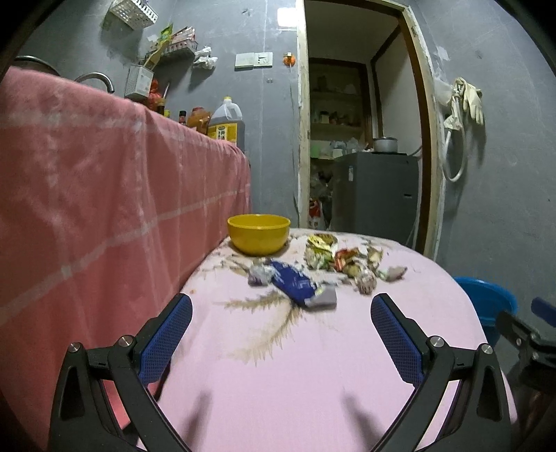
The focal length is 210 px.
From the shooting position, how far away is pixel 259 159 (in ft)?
2.766

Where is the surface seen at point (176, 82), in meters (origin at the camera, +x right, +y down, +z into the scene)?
(-0.496, -0.735, 0.748)

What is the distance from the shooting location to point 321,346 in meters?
0.185

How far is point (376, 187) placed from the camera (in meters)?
1.203

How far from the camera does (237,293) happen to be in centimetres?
26.6

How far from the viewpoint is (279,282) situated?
295mm

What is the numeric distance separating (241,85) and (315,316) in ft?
3.085

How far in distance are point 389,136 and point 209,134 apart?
1640mm

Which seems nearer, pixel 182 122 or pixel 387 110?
pixel 182 122

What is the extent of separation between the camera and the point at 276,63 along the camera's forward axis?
2.382 feet

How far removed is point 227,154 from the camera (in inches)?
19.23

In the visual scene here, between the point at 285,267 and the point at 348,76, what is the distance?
2.408 m

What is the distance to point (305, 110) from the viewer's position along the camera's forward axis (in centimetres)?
79.7

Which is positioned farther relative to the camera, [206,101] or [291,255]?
[206,101]

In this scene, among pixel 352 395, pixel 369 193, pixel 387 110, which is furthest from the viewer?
pixel 387 110

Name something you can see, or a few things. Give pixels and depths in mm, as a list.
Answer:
- blue wrapper (294,283): 283 mm
- pink checked cloth (104,216): 134 mm
- yellow bowl (259,234): 404 mm

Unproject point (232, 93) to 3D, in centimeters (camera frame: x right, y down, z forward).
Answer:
(-20.3, -61.6, 77.0)

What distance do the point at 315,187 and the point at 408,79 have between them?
1.257m
